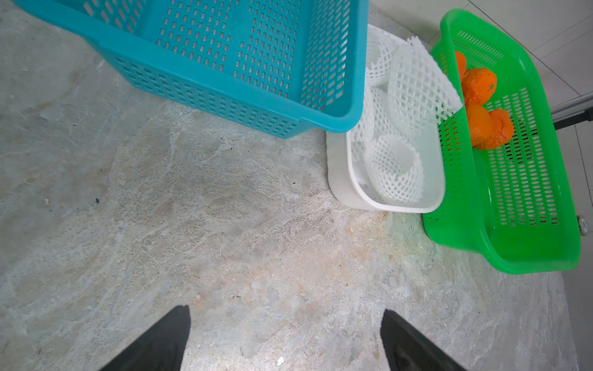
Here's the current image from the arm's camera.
<question>How far must I push the gripper forward so the fingertips line up with the blue basket located at (260, 62)? A rough figure will do. Write numbers in words.</question>
<answer>two hundred sixty-five millimetres</answer>
<question>Say the move that gets the fingers lined up with the blue basket located at (260, 62). A rough figure will do. Write numbers in words.</question>
<answer>left: thirty-eight millimetres, up: one hundred eleven millimetres</answer>
